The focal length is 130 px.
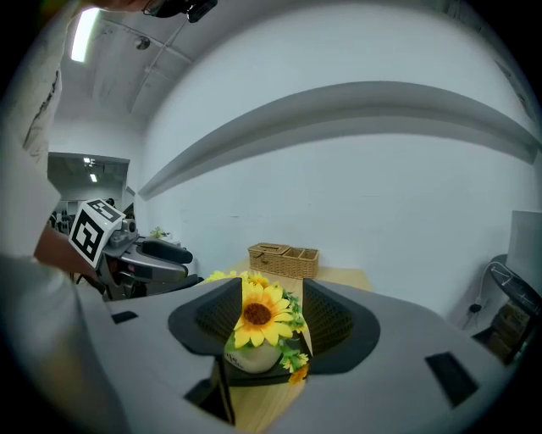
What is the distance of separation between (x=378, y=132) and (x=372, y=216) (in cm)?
36.9

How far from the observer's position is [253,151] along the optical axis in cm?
67.8

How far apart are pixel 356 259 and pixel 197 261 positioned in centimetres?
119.8

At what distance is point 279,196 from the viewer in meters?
0.629

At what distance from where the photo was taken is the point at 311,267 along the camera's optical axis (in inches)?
17.60

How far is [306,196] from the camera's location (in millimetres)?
569

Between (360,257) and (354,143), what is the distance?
0.494m

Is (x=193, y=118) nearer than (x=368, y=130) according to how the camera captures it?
No

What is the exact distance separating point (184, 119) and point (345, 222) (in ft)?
4.459

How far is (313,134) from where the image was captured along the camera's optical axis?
0.527 metres

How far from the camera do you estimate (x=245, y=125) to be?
0.595 meters

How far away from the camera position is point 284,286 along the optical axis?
434mm

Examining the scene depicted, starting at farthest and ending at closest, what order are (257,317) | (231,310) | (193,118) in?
(193,118) > (257,317) > (231,310)

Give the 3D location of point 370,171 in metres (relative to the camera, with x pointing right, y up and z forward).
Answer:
(0.409, 0.178, 0.438)

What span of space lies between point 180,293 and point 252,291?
12.7 centimetres

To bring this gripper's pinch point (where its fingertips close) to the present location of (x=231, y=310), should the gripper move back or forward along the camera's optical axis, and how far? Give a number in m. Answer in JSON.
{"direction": "back", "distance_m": 0.021}

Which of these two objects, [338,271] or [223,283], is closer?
[223,283]

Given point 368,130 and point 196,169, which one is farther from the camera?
point 196,169

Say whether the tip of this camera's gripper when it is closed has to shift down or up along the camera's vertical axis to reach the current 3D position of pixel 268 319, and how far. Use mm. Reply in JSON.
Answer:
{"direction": "down", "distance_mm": 85}

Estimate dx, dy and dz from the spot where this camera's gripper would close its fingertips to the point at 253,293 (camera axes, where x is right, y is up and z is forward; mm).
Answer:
(-19, -61, 60)

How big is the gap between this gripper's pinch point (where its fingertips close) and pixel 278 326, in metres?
0.094

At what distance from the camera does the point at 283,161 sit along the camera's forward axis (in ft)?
1.987

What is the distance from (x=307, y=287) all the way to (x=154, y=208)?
7.508 ft

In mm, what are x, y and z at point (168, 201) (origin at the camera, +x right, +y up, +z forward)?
(-1167, 152, 1227)

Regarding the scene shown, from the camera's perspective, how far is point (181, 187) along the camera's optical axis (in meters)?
1.066

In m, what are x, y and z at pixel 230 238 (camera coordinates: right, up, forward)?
(-0.265, -0.156, 0.805)

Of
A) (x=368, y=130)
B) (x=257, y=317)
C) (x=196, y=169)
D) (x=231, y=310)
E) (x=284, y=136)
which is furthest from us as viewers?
(x=196, y=169)
